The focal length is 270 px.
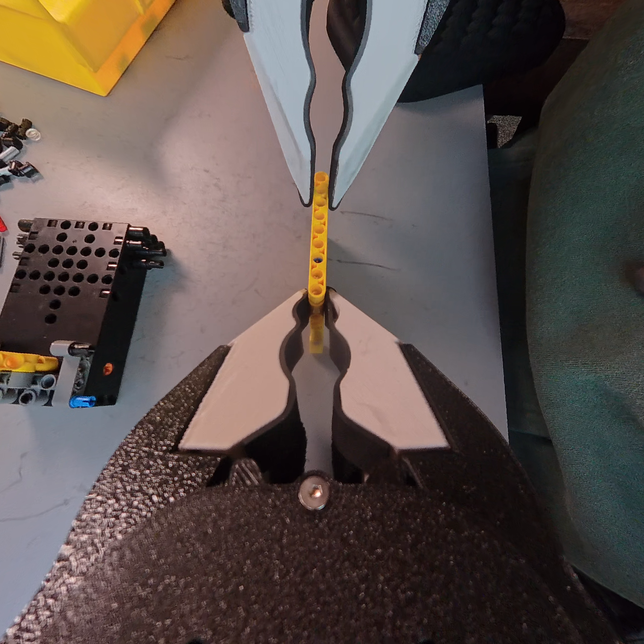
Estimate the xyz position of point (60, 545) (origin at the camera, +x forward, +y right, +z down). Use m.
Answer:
(0.142, -0.138, 0.118)

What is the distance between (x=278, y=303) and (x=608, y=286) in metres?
0.165

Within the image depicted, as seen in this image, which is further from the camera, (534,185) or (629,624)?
(629,624)

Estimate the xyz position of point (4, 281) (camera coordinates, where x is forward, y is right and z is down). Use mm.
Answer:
(175, -205, -26)

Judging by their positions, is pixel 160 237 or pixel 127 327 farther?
pixel 160 237

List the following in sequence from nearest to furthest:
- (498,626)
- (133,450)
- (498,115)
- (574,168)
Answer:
(498,626) → (133,450) → (574,168) → (498,115)

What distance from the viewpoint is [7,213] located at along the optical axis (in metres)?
0.186

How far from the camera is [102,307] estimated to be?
147 millimetres

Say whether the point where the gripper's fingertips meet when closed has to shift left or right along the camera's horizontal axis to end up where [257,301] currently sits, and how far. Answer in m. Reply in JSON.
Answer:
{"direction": "left", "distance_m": 0.042}

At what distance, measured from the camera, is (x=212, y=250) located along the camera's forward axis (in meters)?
0.182

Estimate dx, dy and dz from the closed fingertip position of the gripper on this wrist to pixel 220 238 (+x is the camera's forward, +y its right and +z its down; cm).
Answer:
(3.2, -6.9, -4.2)

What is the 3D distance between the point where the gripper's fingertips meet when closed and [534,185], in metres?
0.137

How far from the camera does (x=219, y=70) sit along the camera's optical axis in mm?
217

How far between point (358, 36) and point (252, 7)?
0.540ft

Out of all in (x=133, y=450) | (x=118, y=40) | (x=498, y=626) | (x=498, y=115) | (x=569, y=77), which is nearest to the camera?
(x=498, y=626)

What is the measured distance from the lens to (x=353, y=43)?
0.671 feet

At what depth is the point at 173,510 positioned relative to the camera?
0.050 metres

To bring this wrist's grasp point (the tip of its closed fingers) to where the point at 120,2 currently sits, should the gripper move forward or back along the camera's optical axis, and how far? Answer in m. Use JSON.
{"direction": "forward", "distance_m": 0.026}

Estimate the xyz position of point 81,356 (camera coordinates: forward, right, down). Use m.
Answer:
(0.132, -0.118, 0.017)

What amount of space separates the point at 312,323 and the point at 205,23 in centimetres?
28.3

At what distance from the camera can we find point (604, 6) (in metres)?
0.260

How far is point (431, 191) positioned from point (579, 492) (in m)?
0.196

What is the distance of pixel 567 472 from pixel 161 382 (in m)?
0.227

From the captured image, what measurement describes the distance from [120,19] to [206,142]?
8.8 centimetres

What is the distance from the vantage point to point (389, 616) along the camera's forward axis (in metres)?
0.038

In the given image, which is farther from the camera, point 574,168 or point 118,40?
point 118,40

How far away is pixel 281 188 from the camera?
19.4 centimetres
